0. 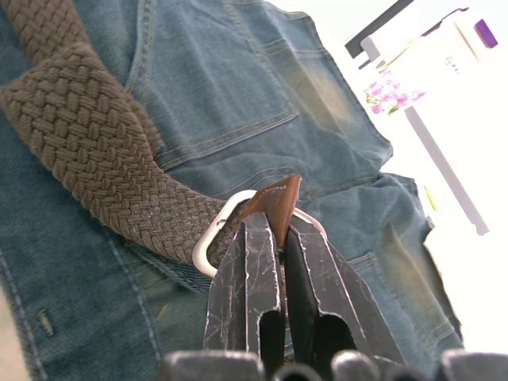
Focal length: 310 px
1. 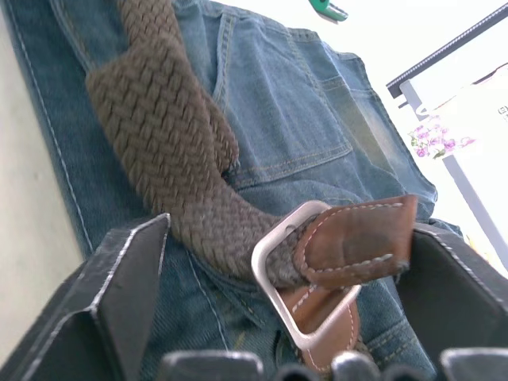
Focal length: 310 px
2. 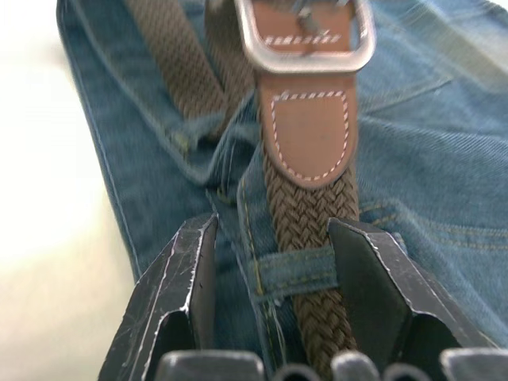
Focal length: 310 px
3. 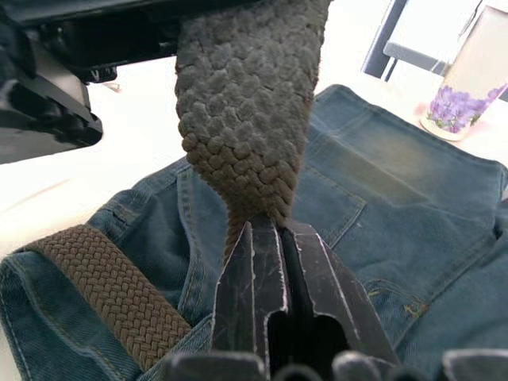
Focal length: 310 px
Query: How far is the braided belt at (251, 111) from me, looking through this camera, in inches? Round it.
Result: In this image, the depth of the braided belt at (251, 111) is roughly 3 inches.
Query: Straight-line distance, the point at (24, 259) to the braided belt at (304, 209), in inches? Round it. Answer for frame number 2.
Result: The point at (24, 259) and the braided belt at (304, 209) are 4 inches apart.
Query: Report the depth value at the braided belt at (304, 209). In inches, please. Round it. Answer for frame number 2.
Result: The braided belt at (304, 209) has a depth from the camera of 4 inches.
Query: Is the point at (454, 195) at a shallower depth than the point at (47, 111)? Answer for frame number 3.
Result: no
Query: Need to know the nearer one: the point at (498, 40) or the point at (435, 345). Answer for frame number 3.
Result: Of the point at (498, 40) and the point at (435, 345), the lower depth value goes to the point at (435, 345).
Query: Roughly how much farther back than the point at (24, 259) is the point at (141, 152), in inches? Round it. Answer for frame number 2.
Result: Along the optical axis, the point at (141, 152) is offset behind the point at (24, 259) by 1 inch.
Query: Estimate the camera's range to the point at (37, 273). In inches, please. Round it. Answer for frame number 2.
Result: The photo places the point at (37, 273) at a depth of 4 inches.
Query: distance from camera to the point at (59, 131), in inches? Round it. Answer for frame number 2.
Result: Looking through the camera, the point at (59, 131) is about 6 inches away.
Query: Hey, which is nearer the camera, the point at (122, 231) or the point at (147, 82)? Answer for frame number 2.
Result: In the depth comparison of the point at (122, 231) and the point at (147, 82), the closer one is the point at (122, 231).
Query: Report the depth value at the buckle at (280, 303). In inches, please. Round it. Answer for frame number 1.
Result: From the lens, the buckle at (280, 303) is about 4 inches away.
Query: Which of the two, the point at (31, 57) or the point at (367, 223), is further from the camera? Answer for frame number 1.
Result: Between the point at (31, 57) and the point at (367, 223), the one lying at greater depth is the point at (31, 57).
